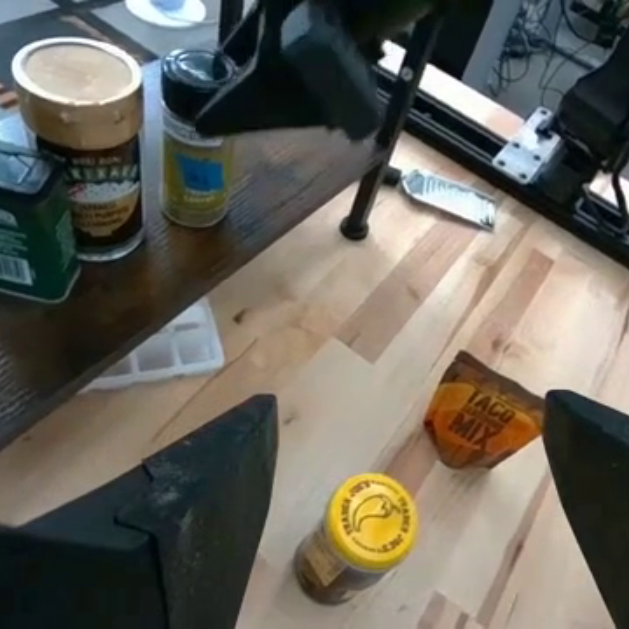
Would taping a card over the left half of the image leave the tan-lidded jar at column 79, row 79 mostly uncovered?
Options: no | yes
Answer: no
If the image were mirrored left to right before planning, on which side, right or left, would the tan-lidded jar at column 79, row 79 appear?
Options: left | right
Answer: right
